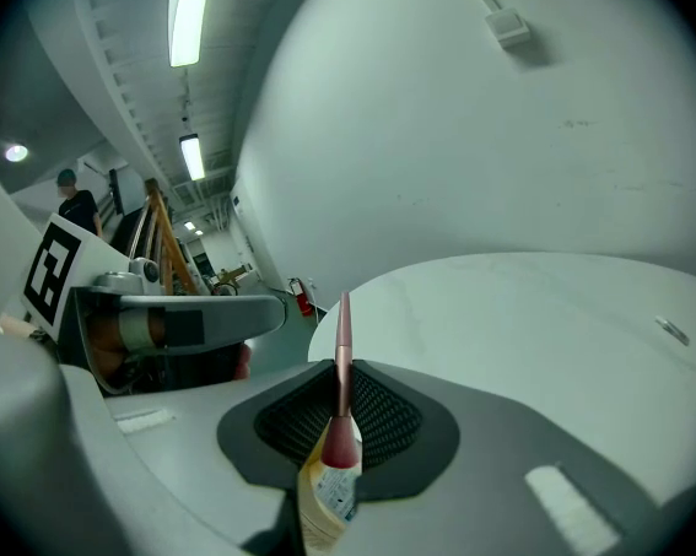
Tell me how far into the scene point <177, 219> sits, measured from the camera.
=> approximately 346.1cm
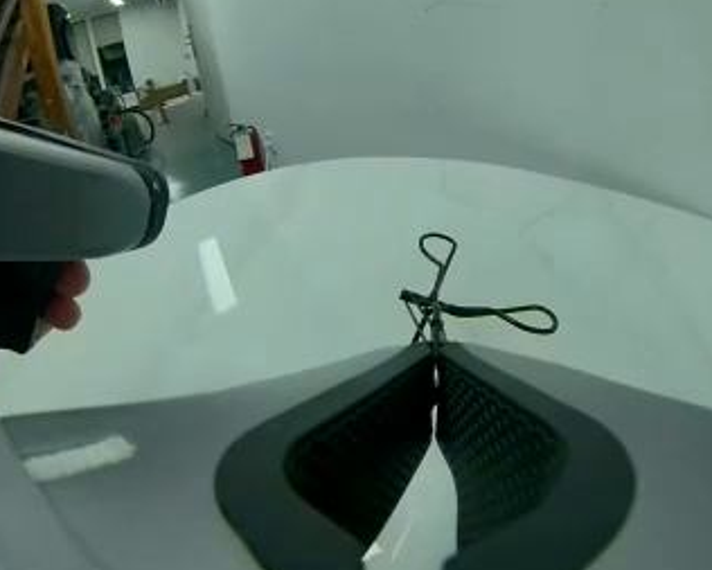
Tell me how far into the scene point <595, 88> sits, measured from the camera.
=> approximately 22.8cm
